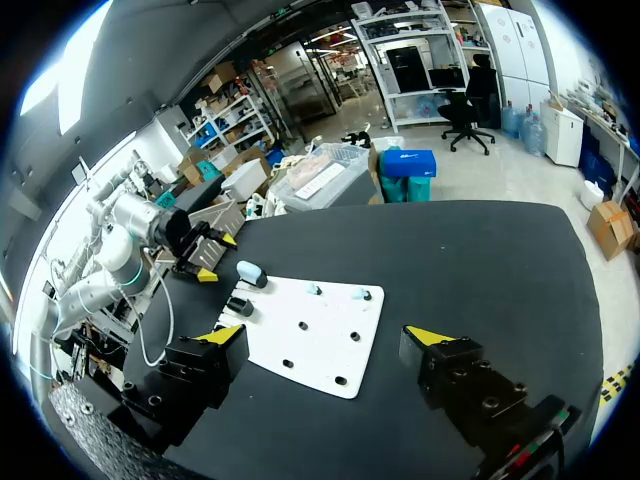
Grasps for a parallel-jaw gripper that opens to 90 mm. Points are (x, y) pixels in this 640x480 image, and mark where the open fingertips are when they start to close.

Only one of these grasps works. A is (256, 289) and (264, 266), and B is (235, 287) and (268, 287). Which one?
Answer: A

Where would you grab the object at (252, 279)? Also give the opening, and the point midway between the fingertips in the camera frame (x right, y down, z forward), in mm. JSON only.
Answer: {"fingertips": [[239, 278], [272, 276]], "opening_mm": 85, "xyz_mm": [-128, 49, 371]}

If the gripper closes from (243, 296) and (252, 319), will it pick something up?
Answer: Yes

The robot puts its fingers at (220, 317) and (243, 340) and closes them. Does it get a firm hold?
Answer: No

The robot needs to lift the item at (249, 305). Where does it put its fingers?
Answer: [[235, 321], [249, 297]]

